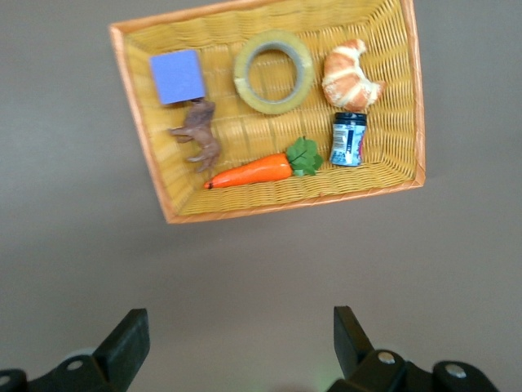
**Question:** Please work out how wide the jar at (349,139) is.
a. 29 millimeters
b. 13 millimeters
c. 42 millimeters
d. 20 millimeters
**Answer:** c. 42 millimeters

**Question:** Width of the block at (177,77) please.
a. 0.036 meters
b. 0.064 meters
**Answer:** b. 0.064 meters

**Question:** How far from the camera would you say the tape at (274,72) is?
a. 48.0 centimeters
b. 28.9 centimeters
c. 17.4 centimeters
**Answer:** a. 48.0 centimeters

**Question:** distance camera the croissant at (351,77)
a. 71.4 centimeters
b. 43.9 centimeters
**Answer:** b. 43.9 centimeters

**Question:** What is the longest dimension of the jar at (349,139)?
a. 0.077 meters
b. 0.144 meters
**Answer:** a. 0.077 meters

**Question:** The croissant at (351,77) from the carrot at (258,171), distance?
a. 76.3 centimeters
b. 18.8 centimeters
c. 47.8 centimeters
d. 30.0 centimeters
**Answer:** b. 18.8 centimeters

